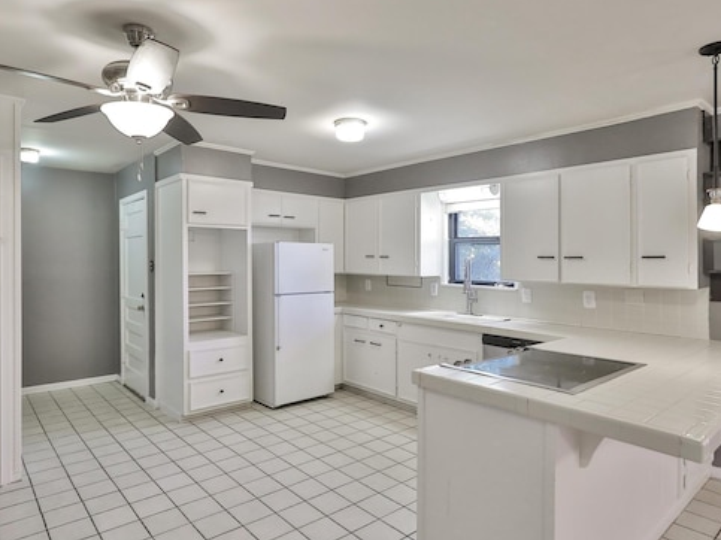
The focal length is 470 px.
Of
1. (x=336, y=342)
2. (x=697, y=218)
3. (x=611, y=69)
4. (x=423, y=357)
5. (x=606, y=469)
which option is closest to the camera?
(x=606, y=469)

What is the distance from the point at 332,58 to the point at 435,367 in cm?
159

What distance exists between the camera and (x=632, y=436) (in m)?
1.60

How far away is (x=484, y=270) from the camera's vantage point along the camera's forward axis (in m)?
4.48

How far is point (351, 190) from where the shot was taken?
5.40m

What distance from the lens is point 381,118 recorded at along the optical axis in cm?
331

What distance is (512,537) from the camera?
191 cm

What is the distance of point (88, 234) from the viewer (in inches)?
201

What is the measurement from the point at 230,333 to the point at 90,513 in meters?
2.11

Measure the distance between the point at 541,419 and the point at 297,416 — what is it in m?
2.78

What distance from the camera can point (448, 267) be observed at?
480 centimetres

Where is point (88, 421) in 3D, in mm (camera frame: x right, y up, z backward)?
(-2367, -1314, -4007)

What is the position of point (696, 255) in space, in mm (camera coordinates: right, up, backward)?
(2028, 92, -2961)

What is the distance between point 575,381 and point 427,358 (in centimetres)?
214

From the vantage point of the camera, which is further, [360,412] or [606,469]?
[360,412]

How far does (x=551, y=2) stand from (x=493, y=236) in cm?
276

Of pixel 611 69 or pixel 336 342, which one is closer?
pixel 611 69

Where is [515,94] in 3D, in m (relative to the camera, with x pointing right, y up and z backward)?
(0.93, 1.06, -2.85)

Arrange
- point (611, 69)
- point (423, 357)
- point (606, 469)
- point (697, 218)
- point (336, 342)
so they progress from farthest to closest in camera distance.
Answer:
point (336, 342)
point (423, 357)
point (697, 218)
point (611, 69)
point (606, 469)

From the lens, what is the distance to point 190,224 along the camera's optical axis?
12.9ft

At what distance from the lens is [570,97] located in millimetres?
2916

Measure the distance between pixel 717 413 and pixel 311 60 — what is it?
7.28 ft

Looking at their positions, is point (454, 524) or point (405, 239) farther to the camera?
point (405, 239)
